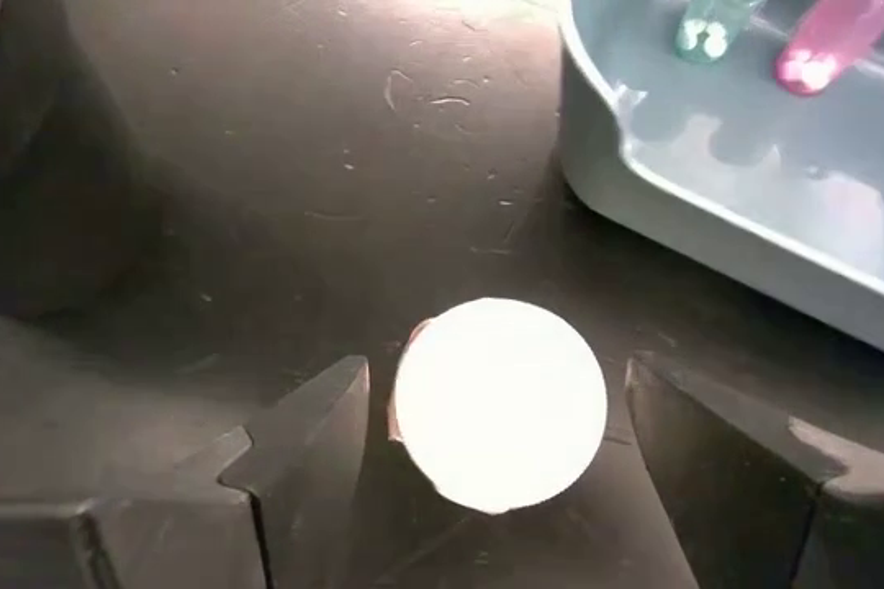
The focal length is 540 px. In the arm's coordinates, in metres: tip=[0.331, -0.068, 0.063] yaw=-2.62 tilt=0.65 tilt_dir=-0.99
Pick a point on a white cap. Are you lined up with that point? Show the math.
White cap: at (500, 377)
Going straight down, the gripper lands at: (507, 387)
Error right in the picture ~ -0.002 m
Error up in the picture ~ 0.002 m
Picture right, in the arm's axes = (cos(yaw), sin(yaw)) = (cos(-2.62), sin(-2.62)) = (-0.867, -0.498)
Picture up, in the arm's axes = (-sin(yaw), cos(yaw)) = (0.498, -0.867)
Move = error right * picture right + error up * picture up = -0.002 * (-0.867, -0.498) + 0.002 * (0.498, -0.867) = (0.003, -0.001) m
New position = tip + move = (0.331, -0.068) + (0.003, -0.001) = (0.334, -0.069) m
Length of the move = sqrt(0.003**2 + (-0.001)**2) = 0.003 m
Lined up (within 0.02 m)? 0.003 < 0.02, so yes
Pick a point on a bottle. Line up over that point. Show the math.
Bottle: at (842, 26)
Going straight down, the gripper lands at: (507, 387)
Error right in the picture ~ 0.115 m
Error up in the picture ~ 0.121 m
Picture right, in the arm's axes = (cos(yaw), sin(yaw)) = (cos(-2.62), sin(-2.62)) = (-0.867, -0.498)
Picture up, in the arm's axes = (-sin(yaw), cos(yaw)) = (0.498, -0.867)
Move = error right * picture right + error up * picture up = 0.115 * (-0.867, -0.498) + 0.121 * (0.498, -0.867) = (-0.039, -0.162) m
New position = tip + move = (0.331, -0.068) + (-0.039, -0.162) = (0.292, -0.230) m
Length of the move = sqrt((-0.039)**2 + (-0.162)**2) = 0.167 m
Lined up to begin with (within 0.02 m)? 0.167 >= 0.02, so no
